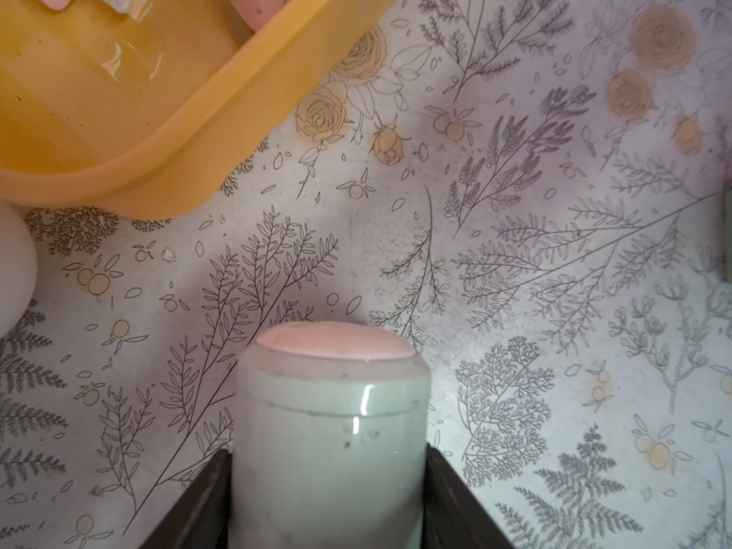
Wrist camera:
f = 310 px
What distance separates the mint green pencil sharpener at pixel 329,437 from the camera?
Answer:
It's 6.3 centimeters away.
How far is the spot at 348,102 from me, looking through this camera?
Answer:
Close to 16.6 centimeters.
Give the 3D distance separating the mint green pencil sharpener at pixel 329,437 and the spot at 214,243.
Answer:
~11.9 centimeters
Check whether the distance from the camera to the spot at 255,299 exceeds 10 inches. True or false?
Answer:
False
